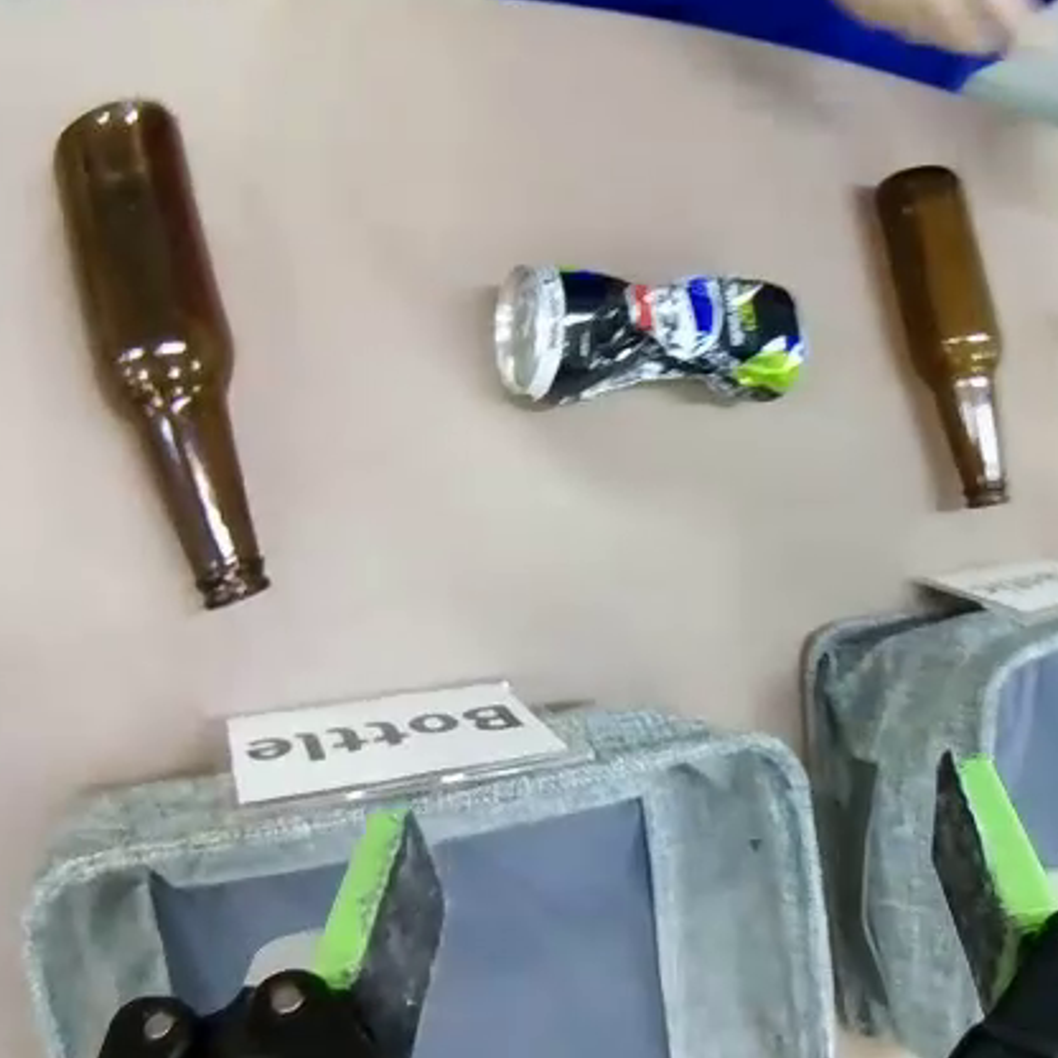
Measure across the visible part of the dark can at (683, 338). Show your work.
Real size ≈ 13.5 cm
Edges: (494, 338), (802, 338)
Apparent size = 802 − 494 = 308 px
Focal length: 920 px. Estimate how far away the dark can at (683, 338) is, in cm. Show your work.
Distance = focal length × real size ÷ apparent size = 920 × 13.5 ÷ 308 = 40.3 cm
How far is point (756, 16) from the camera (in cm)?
49.9
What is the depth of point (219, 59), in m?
0.339
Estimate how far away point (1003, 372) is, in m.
0.547
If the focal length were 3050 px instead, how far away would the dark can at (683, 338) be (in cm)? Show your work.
Distance = focal length × real size ÷ apparent size = 3050 × 13.5 ÷ 308 = 133.7 cm
